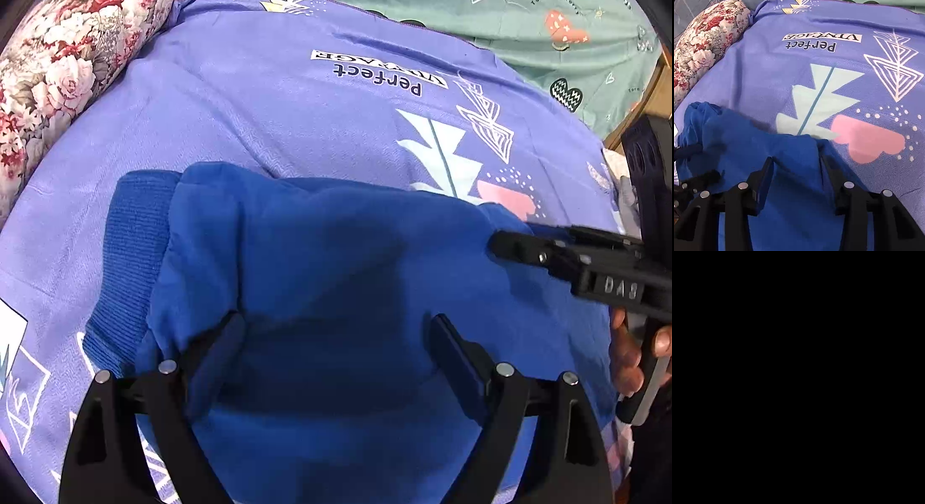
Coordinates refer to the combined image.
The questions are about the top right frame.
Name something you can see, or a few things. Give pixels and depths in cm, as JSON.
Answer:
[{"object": "floral pillow", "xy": [696, 50], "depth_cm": 29.3}]

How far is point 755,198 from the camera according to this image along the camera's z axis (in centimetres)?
6.8

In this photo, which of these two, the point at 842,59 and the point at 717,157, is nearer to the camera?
the point at 717,157

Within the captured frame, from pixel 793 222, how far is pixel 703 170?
5.66 inches

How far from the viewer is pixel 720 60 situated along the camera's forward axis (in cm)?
38.6

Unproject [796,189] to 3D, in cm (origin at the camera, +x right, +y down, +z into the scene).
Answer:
(-0.3, 5.9, 11.5)

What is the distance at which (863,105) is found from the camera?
0.151 m

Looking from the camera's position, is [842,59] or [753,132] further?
[842,59]

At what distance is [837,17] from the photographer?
0.774 ft

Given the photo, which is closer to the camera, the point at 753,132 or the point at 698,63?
the point at 753,132

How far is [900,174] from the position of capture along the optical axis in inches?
4.02

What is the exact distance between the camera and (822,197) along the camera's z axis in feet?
0.354

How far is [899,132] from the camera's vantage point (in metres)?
0.122

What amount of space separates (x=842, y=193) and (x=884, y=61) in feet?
0.652

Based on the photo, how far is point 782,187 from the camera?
118mm

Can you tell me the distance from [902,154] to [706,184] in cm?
22.2

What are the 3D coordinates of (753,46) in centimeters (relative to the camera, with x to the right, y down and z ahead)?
(-12.0, -21.1, 29.5)

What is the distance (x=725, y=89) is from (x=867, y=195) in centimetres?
29.9
